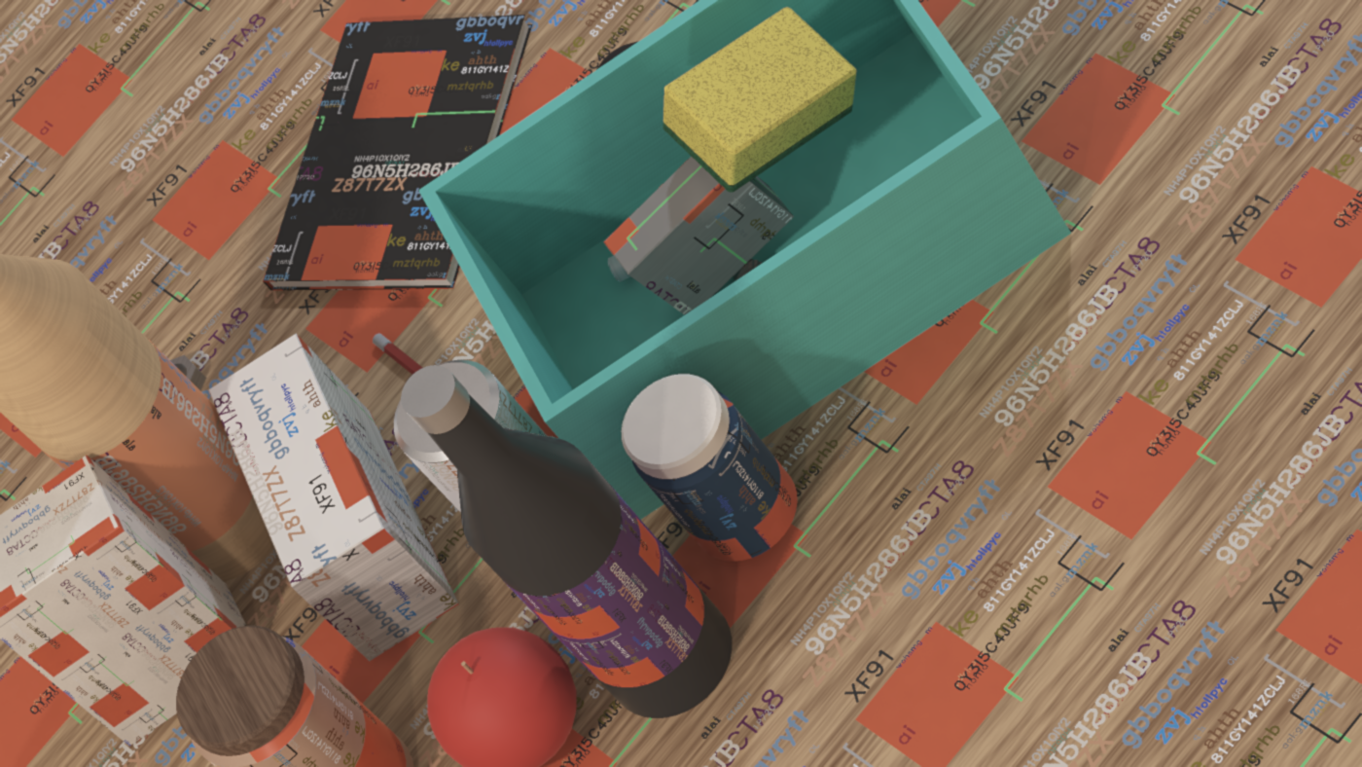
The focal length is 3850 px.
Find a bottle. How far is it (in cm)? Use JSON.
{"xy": [576, 554], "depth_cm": 199.5}
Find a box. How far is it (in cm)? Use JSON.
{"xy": [696, 235], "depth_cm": 220.4}
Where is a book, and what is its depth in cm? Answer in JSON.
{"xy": [391, 149], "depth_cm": 242.0}
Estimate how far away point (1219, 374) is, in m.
2.099
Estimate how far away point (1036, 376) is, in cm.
214.7
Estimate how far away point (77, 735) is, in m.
2.299
